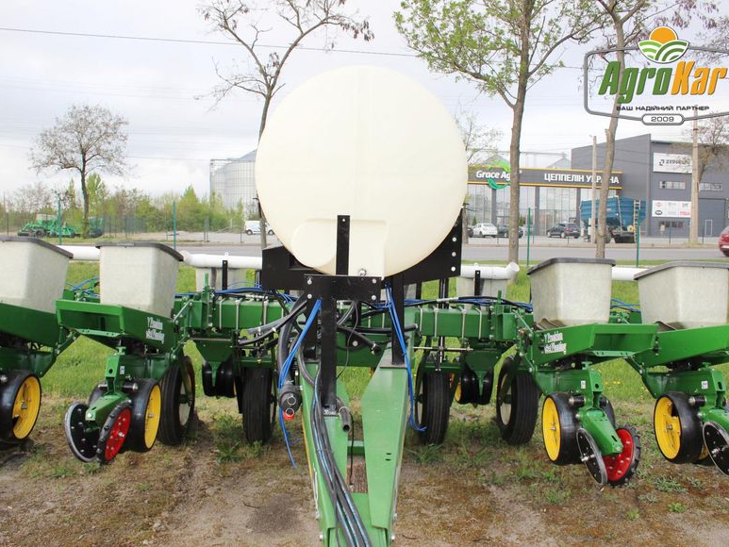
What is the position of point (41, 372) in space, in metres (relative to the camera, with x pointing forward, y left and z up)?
(4.36, 2.01, -0.61)

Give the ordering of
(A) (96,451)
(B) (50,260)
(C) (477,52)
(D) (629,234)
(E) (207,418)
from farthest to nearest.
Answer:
(D) (629,234) > (C) (477,52) > (E) (207,418) > (B) (50,260) > (A) (96,451)

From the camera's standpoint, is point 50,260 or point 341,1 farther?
point 341,1

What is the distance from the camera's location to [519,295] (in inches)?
483

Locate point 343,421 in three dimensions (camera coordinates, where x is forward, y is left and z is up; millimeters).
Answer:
(2844, 84, -598)

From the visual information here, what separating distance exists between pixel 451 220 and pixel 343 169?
0.56m

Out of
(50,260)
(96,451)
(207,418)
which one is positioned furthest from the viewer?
(207,418)

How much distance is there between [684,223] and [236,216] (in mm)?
29175

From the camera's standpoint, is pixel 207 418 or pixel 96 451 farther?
pixel 207 418

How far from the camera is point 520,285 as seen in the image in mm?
13154

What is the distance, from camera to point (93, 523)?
3954 millimetres

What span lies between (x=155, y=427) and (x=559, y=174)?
48112 mm

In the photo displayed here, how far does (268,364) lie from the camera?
16.7 feet

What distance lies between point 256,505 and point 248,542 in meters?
0.49

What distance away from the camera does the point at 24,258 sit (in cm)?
417

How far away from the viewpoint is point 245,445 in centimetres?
527

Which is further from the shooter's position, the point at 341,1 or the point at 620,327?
the point at 341,1

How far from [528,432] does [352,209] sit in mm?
3210

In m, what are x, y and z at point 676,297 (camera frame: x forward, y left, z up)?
(4.26, -1.89, -0.15)

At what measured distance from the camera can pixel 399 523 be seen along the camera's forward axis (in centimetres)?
405

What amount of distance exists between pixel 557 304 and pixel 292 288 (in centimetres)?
165

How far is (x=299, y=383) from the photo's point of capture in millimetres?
3441

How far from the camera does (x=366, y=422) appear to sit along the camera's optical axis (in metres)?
3.01
